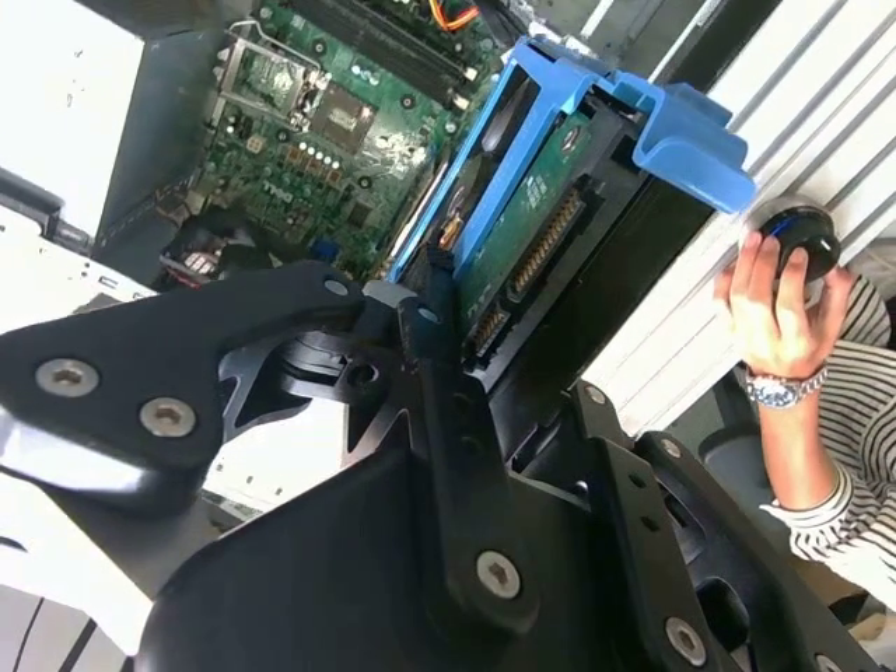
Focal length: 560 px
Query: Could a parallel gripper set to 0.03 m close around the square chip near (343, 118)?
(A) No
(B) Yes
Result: A
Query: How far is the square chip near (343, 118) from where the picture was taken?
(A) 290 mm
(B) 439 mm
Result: B
